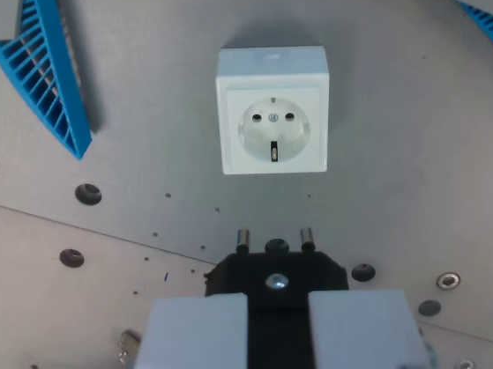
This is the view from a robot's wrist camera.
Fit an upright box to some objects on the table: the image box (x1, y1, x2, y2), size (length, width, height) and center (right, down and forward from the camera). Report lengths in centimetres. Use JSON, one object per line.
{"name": "white power socket", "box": [216, 47, 329, 174], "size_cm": [6.1, 5.9, 4.9], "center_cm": [1.6, -4.5, 31.3]}

